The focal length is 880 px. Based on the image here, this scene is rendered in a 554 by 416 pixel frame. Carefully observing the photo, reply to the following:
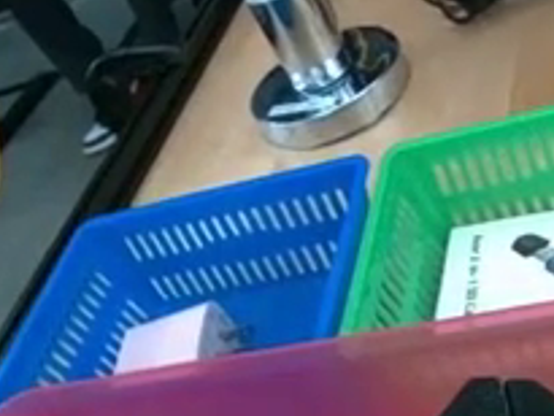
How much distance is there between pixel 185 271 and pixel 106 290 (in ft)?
0.122

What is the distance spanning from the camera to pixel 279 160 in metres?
0.515

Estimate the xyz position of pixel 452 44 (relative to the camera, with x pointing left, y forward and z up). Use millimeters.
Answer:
(-107, 526, 98)

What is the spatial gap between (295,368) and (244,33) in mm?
429

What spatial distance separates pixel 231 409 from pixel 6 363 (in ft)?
0.370

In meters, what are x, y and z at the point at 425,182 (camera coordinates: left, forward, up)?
(-0.063, 0.363, 0.011)

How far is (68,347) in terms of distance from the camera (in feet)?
1.315

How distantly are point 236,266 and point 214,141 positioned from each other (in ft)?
0.539

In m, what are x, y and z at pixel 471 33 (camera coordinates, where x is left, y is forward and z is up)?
(-0.118, 0.524, 0.105)

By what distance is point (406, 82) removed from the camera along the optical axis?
1.683ft

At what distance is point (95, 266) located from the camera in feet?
1.407

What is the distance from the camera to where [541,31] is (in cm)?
49.0

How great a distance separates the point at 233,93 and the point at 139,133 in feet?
0.221

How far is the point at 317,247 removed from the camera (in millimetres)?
401

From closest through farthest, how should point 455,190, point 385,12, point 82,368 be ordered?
point 455,190, point 82,368, point 385,12

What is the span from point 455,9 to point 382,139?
0.390 ft

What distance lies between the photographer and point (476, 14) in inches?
21.18

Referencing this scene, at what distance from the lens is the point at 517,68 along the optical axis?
47.2cm

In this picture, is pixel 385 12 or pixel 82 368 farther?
pixel 385 12

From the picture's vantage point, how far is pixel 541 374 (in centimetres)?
25.7

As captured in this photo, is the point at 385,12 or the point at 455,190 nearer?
the point at 455,190

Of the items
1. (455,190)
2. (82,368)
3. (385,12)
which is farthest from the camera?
(385,12)
